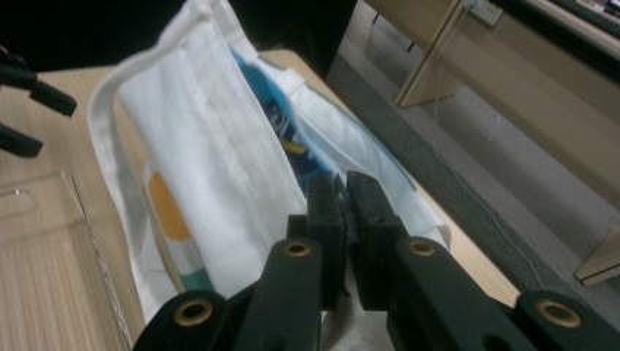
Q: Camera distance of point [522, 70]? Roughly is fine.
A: 4 ft
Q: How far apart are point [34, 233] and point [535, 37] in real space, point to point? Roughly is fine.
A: 5 ft
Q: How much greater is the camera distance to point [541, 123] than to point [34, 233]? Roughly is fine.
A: 3 ft
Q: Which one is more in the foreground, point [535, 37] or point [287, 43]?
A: Point [535, 37]
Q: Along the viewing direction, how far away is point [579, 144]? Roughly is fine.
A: 4 ft
